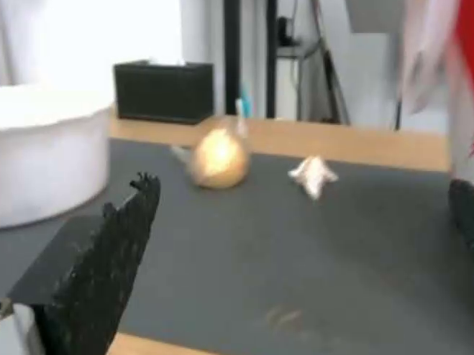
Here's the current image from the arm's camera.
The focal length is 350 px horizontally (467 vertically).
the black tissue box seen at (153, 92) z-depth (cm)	79
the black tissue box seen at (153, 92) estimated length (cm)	22
